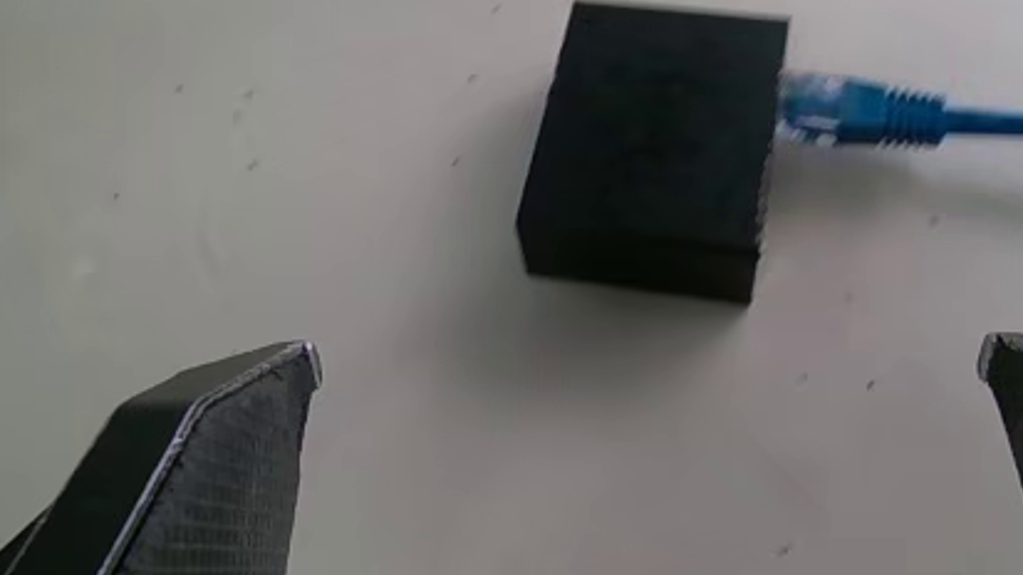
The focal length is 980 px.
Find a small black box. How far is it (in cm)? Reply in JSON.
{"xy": [652, 149], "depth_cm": 16.7}
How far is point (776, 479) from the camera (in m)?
0.150
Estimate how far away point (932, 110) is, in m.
0.177
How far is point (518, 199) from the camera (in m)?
0.184
